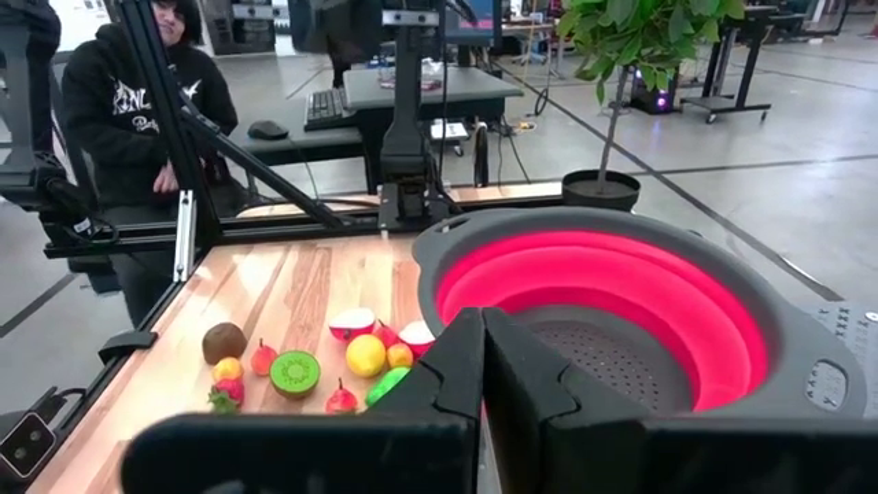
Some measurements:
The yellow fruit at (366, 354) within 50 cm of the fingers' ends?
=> yes
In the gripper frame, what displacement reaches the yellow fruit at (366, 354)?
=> left: 9.0 cm, down: 21.8 cm and forward: 31.4 cm
